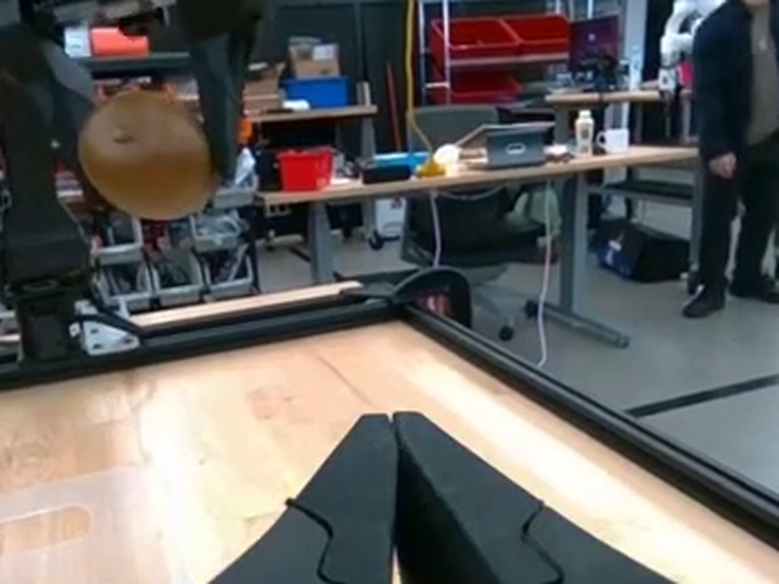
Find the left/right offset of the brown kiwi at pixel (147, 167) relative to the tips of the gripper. The horizontal offset in the image from the tool tip to the brown kiwi at pixel (147, 167) is 80 millimetres left.
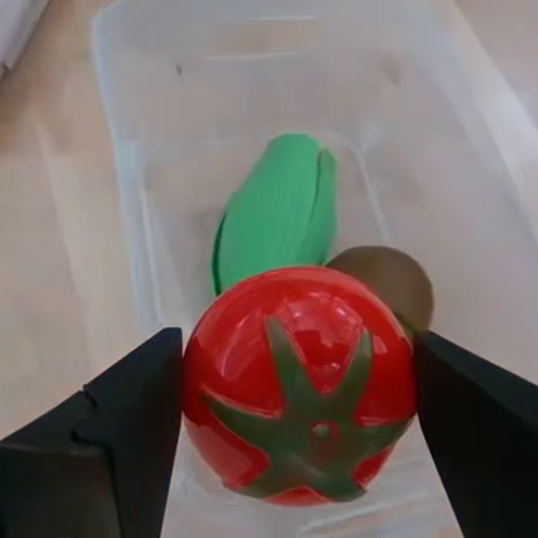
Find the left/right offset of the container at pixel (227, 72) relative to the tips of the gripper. The horizontal offset in the image from the tool tip to the container at pixel (227, 72) is 32 millimetres left.
